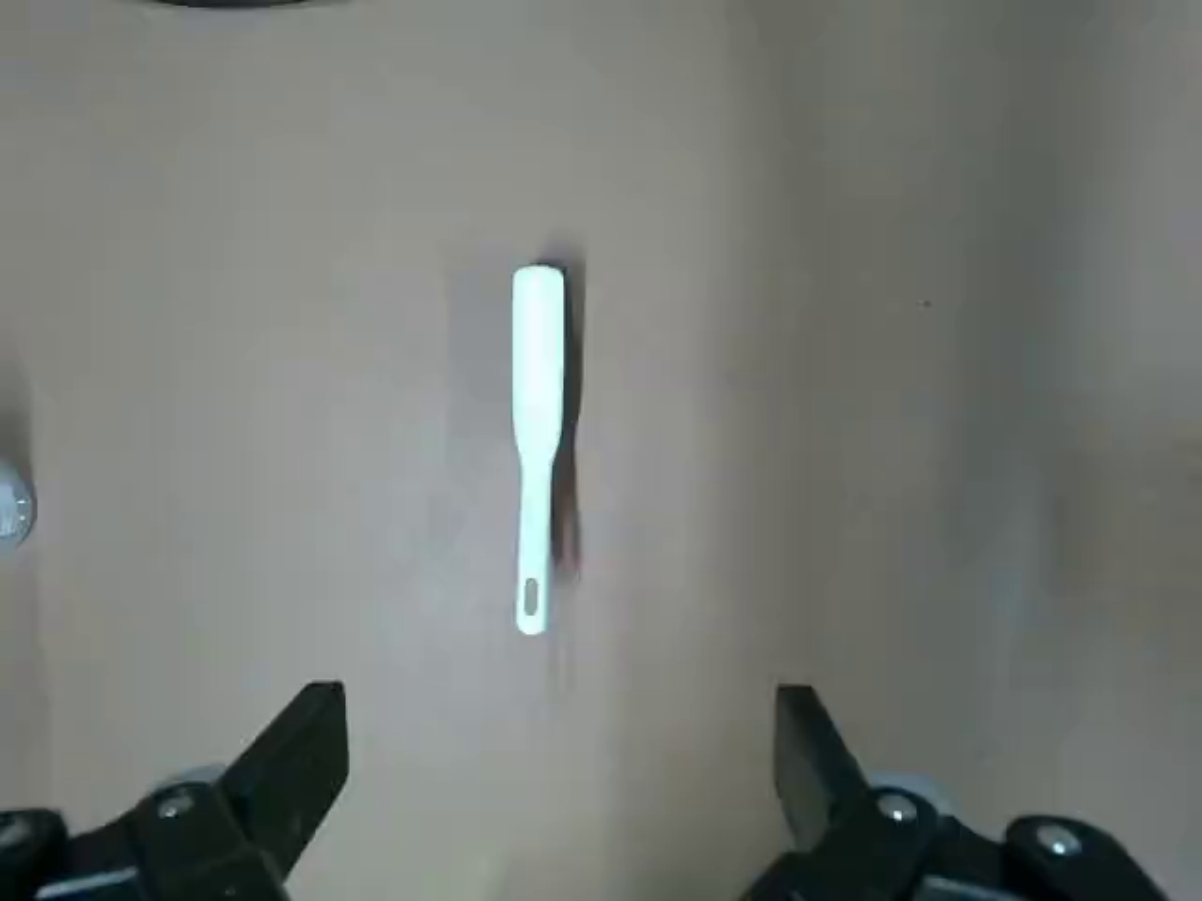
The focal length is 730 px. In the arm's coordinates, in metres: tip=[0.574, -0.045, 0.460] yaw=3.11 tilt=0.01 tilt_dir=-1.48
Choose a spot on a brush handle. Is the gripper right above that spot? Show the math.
Brush handle: at (536, 477)
Spot straight below the gripper: (604, 460)
Offset right in the image: about -0.052 m
Offset up in the image: about -0.009 m
Image right, in the arm's axes = (cos(yaw), sin(yaw)) = (cos(3.11), sin(3.11)) = (-1.000, 0.032)
Image up, in the arm's axes = (-sin(yaw), cos(yaw)) = (-0.032, -1.000)
Move = offset right * image right + offset up * image up = -0.052 * (-1.000, 0.032) + (-0.009) * (-0.032, -1.000) = (0.052, 0.007) m
Goal = tip + move = (0.574, -0.045) + (0.052, 0.007) = (0.626, -0.038) m
Length of the move = sqrt(0.052^2 + 0.007^2) = 0.052 m
Lined up (within 0.02 m)? 0.052 >= 0.02, so no
